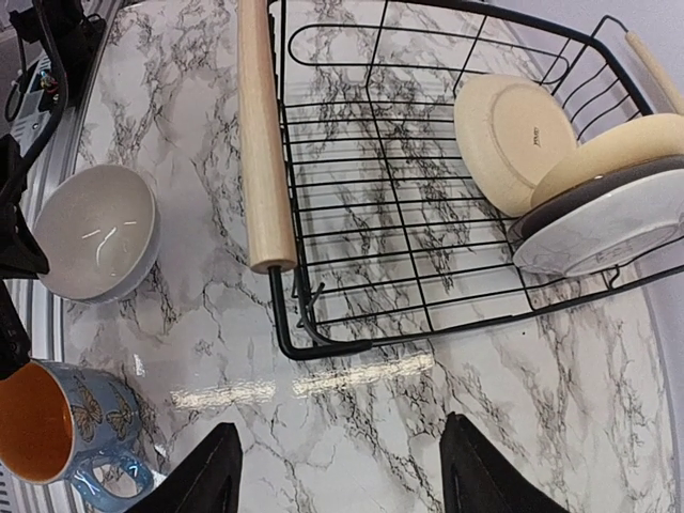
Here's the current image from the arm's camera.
Prompt: is the point at (585, 253) nearer to camera compared to the point at (464, 140)
Write 1 for yes and 0 for no.
Response: 1

Prompt: Compute the depth of the white bowl near (96, 230) in camera coordinates. (Unit: millimetres) A rough figure will do.
Response: 287 millimeters

Prompt: Report the depth value at the point at (610, 76). (Unit: millimetres) A rough figure will do.
Response: 408 millimeters

Prompt: Is the point at (461, 347) more distant from the camera than 200 millimeters? Write 1 for yes and 0 for no.
Response: 1

Prompt: Say how much deeper the point at (531, 304) sits than the point at (140, 260). (Unit: millimetres) A rough figure will do.
Response: 122 millimeters

Prompt: Work out how far the white bowl near (96, 230) is from the point at (610, 76). (Unit: millimetres) A rough figure will do.
Response: 698 millimeters

Prompt: How far does the point at (160, 444) lie from the point of view of this shot, in millimetres? A rough figure will do.
Response: 267 millimeters

